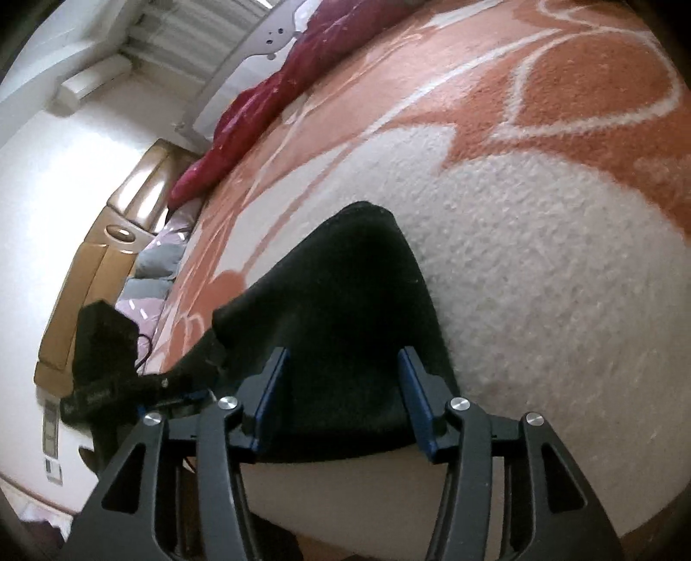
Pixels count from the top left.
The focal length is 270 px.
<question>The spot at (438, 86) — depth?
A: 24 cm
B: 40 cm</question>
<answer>A: 24 cm</answer>
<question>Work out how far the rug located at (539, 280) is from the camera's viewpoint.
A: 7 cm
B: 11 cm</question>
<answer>B: 11 cm</answer>
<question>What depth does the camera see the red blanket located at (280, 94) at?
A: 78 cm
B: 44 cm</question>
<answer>A: 78 cm</answer>
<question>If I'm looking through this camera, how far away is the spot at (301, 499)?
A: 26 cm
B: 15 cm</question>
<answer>B: 15 cm</answer>
